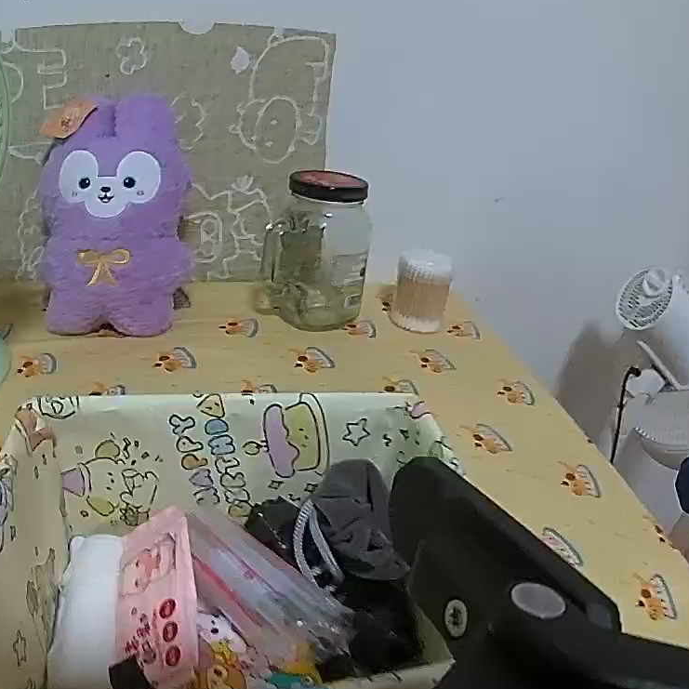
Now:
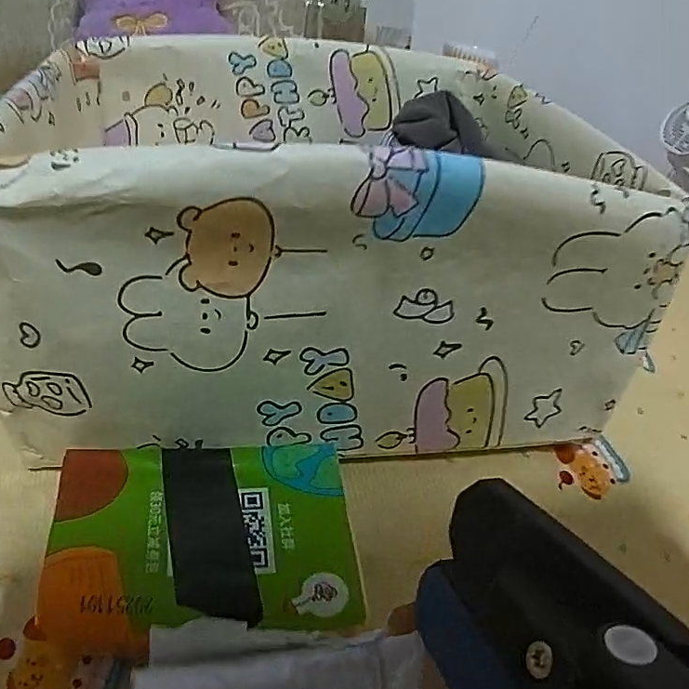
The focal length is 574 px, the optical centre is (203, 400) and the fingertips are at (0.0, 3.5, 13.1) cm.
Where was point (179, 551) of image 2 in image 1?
out of view
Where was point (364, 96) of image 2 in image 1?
[294, 443]
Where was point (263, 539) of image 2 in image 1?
out of view
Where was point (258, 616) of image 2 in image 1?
out of view
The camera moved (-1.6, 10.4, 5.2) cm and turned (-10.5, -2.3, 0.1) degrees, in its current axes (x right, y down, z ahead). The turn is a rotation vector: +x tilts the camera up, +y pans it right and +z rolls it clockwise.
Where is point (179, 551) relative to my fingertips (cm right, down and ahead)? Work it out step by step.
Same point in image 1: out of view, so can't triangulate
Depth by eye ≈ 12.4 cm
Right of the camera = (x - centre x) · depth / focal length = (179 - 203) · 12.4 / 574 = -0.5 cm
Down from the camera = (y - centre y) · depth / focal length = (551 - 400) · 12.4 / 574 = 3.3 cm
From the fingertips = (right, down, depth) - fingertips = (-0.5, 3.3, 12.4) - (0.0, 3.5, 13.1) = (-0.5, -0.2, -0.7) cm
Between the fingers? yes
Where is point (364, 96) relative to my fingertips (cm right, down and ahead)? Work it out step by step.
Same point in image 1: (294, 443)
Lens distortion: too large to triangulate
Depth by eye ≈ 22.0 cm
Right of the camera ≈ 7.1 cm
Down from the camera ≈ -13.4 cm
From the fingertips = (right, down, depth) - fingertips = (7.1, -13.4, 22.0) - (0.0, 3.5, 13.1) = (7.1, -16.9, 8.9) cm
Between the fingers? no
